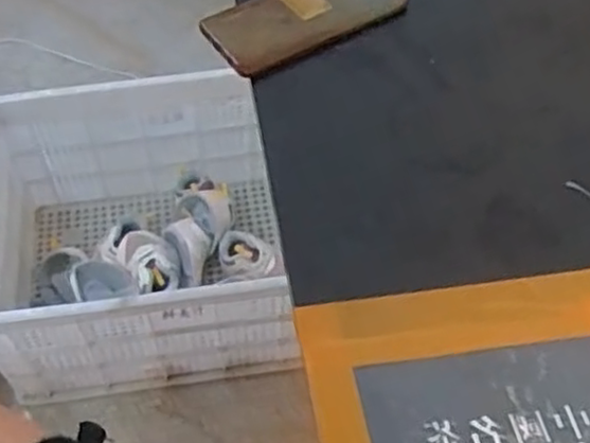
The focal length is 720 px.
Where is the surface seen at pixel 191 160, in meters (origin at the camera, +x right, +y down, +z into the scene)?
(-0.197, -0.116, 1.343)

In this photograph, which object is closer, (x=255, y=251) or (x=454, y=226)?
(x=454, y=226)

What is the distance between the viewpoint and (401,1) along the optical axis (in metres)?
0.607

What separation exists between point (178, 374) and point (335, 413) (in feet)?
2.629

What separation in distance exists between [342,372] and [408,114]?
214mm

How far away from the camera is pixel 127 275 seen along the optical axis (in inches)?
48.09

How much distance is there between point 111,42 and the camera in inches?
66.92

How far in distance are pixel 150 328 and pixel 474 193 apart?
0.665 m

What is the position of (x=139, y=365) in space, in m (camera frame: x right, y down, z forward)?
(-0.240, 0.219, 1.112)

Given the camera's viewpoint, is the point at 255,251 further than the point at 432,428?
Yes

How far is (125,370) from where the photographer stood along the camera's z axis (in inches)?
43.37

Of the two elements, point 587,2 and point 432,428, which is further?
point 587,2

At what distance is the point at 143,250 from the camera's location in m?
1.245

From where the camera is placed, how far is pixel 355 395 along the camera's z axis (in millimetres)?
410

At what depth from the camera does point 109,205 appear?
1392 mm

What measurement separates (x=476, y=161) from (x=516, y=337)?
0.133 meters

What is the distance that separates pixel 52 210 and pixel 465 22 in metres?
1.008

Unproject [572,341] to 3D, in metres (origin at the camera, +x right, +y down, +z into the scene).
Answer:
(0.157, 0.067, 0.430)

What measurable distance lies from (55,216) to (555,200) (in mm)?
1097

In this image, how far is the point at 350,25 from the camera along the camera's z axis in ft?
1.931

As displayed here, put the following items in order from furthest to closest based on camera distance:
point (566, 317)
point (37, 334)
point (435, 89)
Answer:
point (37, 334) → point (435, 89) → point (566, 317)

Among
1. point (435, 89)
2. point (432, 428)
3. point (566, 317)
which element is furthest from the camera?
point (435, 89)

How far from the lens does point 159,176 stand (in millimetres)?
1352
